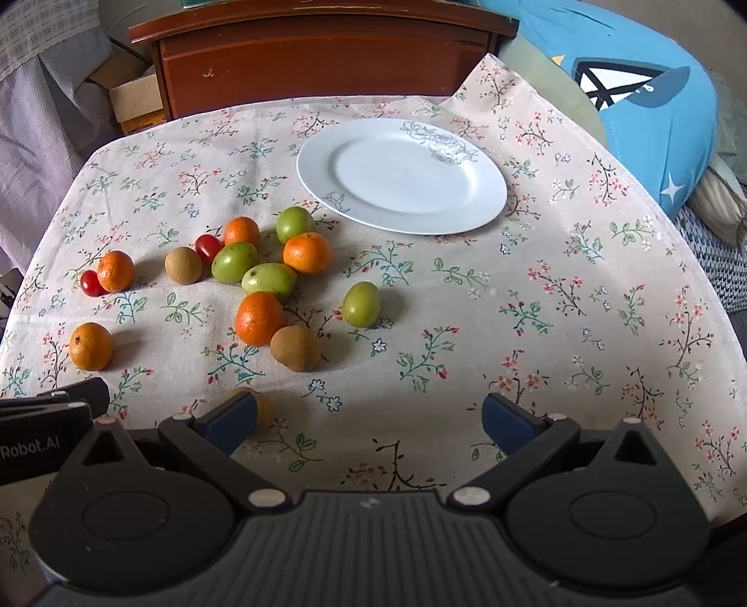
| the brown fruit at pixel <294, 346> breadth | 3.0 cm. |
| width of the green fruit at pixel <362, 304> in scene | 2.3 cm. |
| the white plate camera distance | 32.0 cm. |
